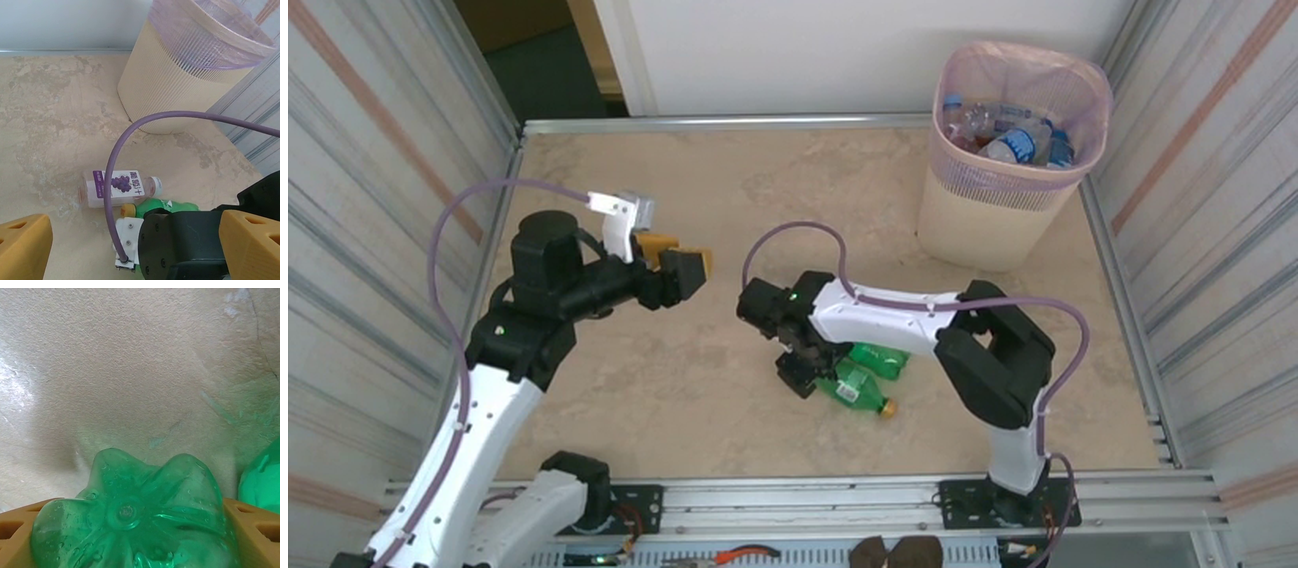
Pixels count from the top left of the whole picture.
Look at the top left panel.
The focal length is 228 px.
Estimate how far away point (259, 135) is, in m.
0.753
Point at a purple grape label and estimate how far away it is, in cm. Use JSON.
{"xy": [119, 188], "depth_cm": 40.2}
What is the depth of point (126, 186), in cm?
41.1
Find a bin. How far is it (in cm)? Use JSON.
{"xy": [191, 76], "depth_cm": 43.6}
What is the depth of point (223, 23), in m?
0.584
